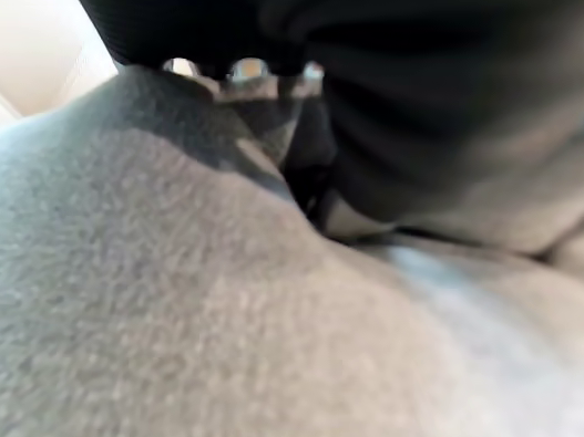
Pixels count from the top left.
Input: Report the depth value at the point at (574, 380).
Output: Its depth is about 0.08 meters.
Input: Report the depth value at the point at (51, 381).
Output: Its depth is about 0.06 meters.
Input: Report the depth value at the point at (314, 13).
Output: Its depth is about 0.06 meters.
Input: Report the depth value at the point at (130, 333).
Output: Its depth is about 0.06 meters.
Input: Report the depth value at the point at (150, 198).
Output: Its depth is about 0.08 meters.
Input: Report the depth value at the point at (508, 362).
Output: Its depth is about 0.08 meters.
